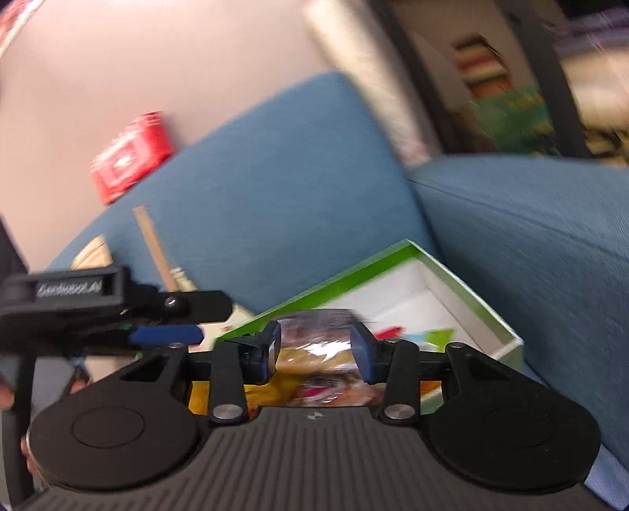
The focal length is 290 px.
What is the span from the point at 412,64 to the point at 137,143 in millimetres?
454

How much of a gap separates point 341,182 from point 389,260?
0.359ft

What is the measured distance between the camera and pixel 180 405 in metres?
0.056

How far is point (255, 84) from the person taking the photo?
0.411 metres

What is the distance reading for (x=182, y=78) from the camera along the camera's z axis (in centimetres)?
40.9

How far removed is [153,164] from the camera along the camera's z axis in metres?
0.405

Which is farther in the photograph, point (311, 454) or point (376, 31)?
point (376, 31)

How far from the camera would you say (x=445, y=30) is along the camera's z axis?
35.2cm

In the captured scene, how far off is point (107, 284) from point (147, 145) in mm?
399

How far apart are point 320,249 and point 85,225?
52.6 centimetres

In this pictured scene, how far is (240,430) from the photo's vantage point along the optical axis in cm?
5.2

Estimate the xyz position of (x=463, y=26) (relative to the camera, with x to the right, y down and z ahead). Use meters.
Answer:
(0.257, -0.406, 0.346)

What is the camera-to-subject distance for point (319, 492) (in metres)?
0.037

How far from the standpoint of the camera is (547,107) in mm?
158

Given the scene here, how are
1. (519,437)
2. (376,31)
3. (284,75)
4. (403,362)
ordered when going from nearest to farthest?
(519,437) < (403,362) < (376,31) < (284,75)

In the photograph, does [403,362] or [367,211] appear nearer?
[403,362]

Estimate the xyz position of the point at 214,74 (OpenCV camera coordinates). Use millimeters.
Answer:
(-176, -313, 407)

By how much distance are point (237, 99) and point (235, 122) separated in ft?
0.259

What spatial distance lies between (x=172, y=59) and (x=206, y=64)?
7.6 centimetres

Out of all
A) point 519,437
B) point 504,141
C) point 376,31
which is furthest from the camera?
point 376,31

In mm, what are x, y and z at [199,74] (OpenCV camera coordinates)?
(-206, -318, 407)

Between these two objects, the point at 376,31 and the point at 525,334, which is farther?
the point at 376,31

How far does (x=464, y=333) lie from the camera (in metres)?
0.235
